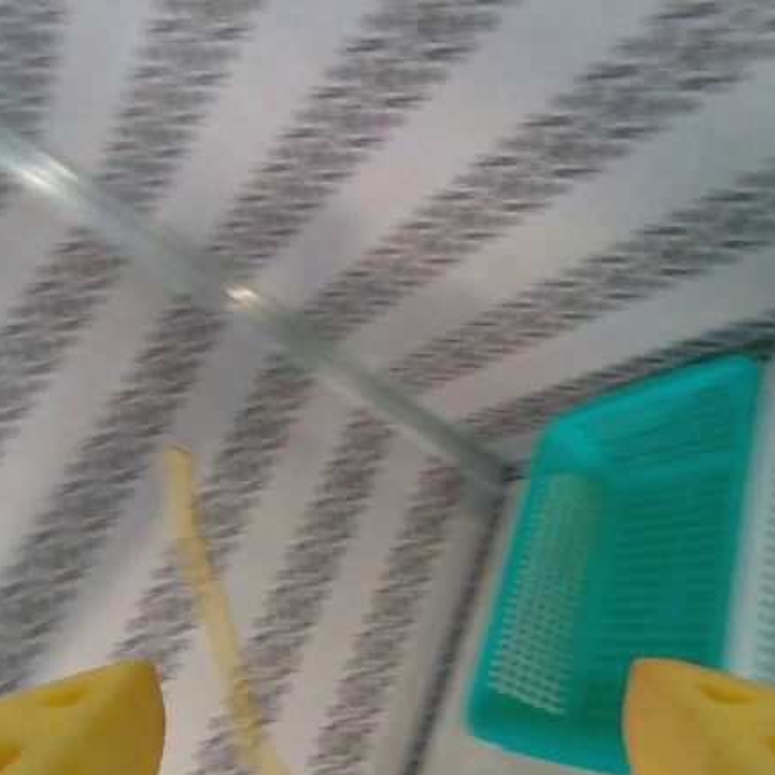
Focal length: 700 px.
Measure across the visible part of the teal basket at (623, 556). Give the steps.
True size ≈ 35.5 cm
Opposite edges: (572, 765), (679, 371)
Apparent size = √((679 - 572)² + (765 - 371)²) = 408 px
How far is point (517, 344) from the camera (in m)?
0.77
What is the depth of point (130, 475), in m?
0.78
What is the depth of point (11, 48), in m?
0.65
